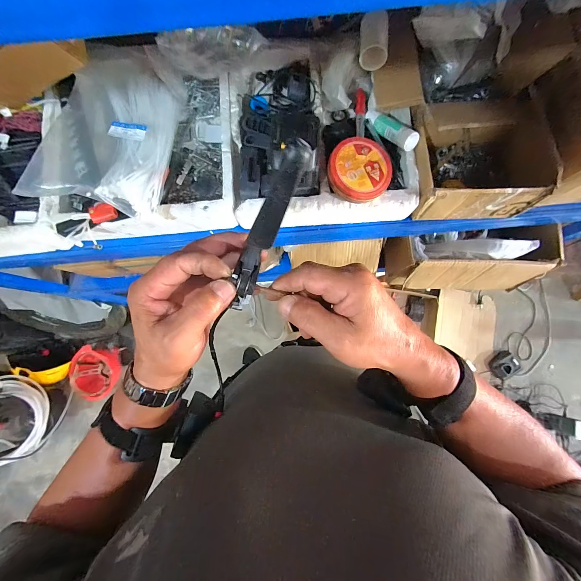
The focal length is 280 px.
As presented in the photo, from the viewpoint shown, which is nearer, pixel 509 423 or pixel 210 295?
pixel 210 295

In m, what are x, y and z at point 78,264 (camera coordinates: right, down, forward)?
(-0.568, -0.068, 0.744)

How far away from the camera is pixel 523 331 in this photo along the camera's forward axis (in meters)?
1.304

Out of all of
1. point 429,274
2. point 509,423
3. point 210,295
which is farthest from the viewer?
point 429,274

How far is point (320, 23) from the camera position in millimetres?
497

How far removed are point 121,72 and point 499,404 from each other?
0.750 metres

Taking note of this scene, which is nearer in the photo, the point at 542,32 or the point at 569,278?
the point at 542,32

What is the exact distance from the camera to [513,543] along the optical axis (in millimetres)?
163

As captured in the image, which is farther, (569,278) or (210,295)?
(569,278)

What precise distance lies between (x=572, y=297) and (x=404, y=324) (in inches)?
64.69

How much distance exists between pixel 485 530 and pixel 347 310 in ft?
0.506

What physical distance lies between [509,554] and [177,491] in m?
0.205

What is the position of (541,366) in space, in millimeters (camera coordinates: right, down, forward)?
(1140, 344, 1262)

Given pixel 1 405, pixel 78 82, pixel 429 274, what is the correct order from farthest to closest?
pixel 1 405 → pixel 429 274 → pixel 78 82

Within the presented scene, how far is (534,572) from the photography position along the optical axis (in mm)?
149

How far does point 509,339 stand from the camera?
4.235 ft

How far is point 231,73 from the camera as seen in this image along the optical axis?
1.646 ft

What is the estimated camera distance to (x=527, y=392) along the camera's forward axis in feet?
4.091

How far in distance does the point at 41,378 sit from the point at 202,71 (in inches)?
51.70

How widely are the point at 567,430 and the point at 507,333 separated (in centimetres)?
43.1

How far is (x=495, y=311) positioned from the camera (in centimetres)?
130.2

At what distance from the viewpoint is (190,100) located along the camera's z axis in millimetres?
548

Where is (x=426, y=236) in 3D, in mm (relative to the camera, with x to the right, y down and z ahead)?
(340, -134, 696)
